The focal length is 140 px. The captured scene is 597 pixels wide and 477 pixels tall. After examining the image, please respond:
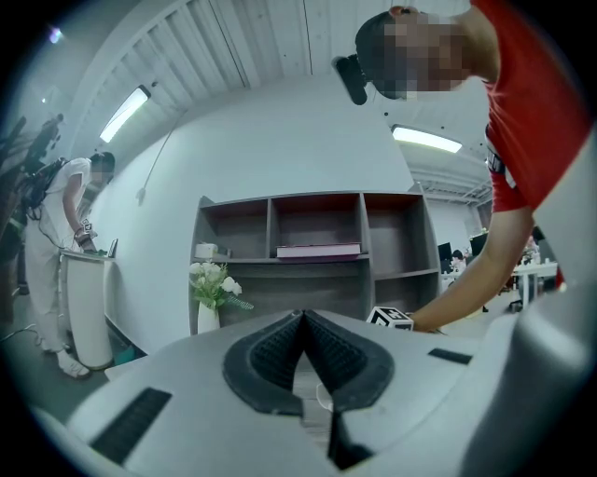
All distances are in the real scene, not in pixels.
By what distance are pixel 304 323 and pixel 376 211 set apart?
0.568 m

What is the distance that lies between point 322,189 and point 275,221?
0.266 metres

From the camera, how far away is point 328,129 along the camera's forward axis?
0.694 m

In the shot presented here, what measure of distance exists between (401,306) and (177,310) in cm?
106.7

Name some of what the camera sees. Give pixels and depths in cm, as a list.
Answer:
- pink book (317, 251): 38.8 cm

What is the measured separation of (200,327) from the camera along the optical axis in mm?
347

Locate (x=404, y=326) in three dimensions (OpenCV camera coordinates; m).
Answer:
(0.210, 0.178, 0.215)

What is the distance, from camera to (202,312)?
0.359 meters

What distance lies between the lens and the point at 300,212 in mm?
568

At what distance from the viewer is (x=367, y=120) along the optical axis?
68.9cm

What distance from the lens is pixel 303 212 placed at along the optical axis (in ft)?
1.863

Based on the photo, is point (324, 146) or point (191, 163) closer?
point (324, 146)

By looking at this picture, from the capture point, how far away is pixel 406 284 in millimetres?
450

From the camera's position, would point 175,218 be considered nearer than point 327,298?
No

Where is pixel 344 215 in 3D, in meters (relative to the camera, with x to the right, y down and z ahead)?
(0.182, -0.091, 0.547)

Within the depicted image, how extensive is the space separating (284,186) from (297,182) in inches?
2.40

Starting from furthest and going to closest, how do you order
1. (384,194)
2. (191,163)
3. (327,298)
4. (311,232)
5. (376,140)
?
(191,163) → (376,140) → (311,232) → (327,298) → (384,194)

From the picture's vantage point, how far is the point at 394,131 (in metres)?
1.201
